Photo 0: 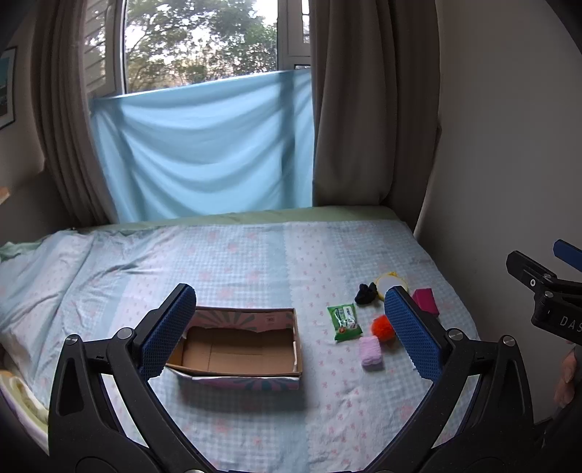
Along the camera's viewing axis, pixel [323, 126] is 845 millimetres out.
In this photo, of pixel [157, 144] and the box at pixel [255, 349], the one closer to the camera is the box at pixel [255, 349].
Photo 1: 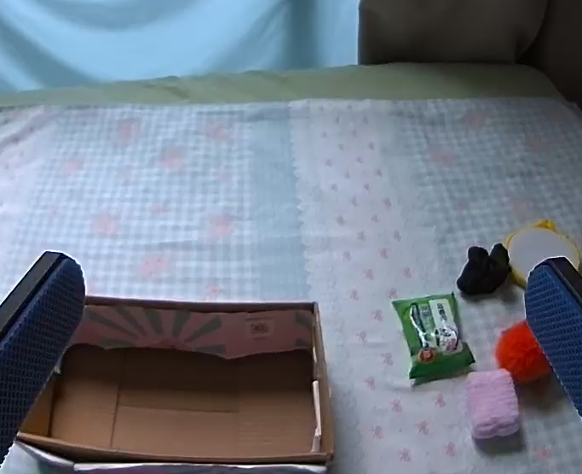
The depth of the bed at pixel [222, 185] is 784 millimetres.
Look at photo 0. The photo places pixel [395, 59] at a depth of 675 millimetres.
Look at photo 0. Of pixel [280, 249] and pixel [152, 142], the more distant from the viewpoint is pixel [152, 142].
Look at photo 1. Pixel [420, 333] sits 590 millimetres from the camera.
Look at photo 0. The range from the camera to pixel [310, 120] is 1023 millimetres.
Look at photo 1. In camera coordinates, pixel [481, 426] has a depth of 501 millimetres.
